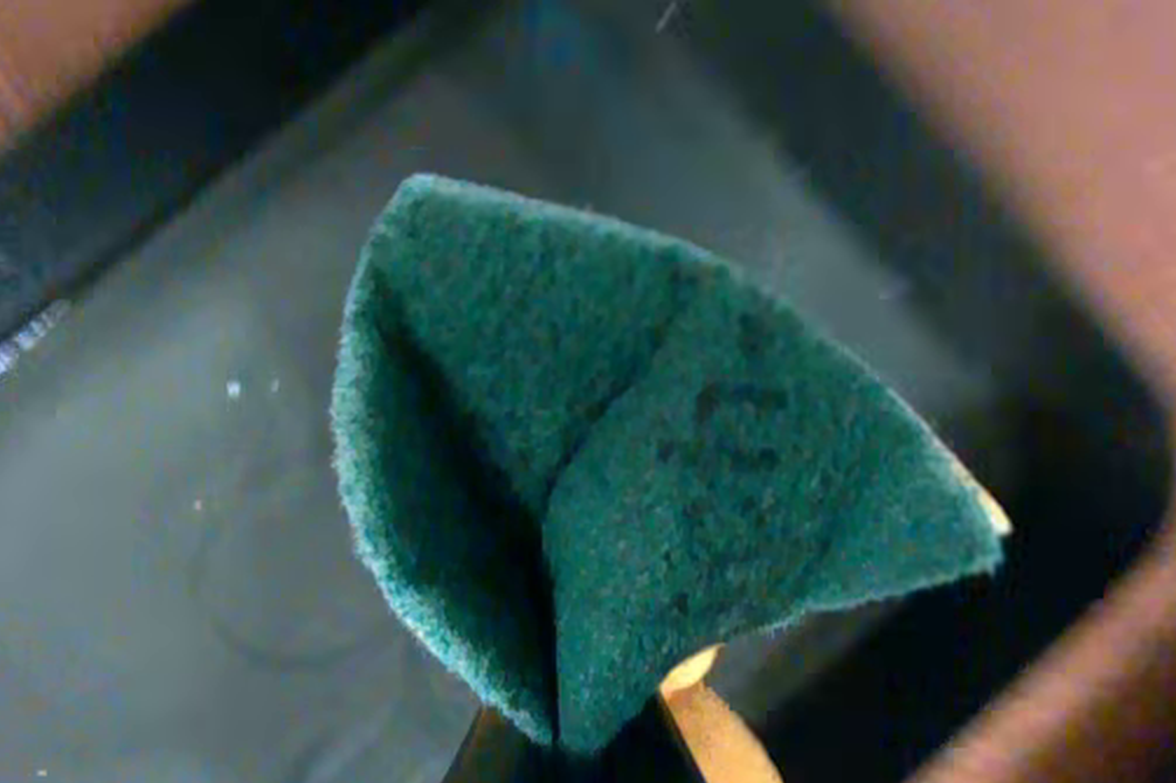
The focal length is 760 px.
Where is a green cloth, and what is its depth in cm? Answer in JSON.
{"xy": [644, 480], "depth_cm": 7.5}
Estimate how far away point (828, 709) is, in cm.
17.4
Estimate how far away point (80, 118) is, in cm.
13.3
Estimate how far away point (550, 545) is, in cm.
8.0
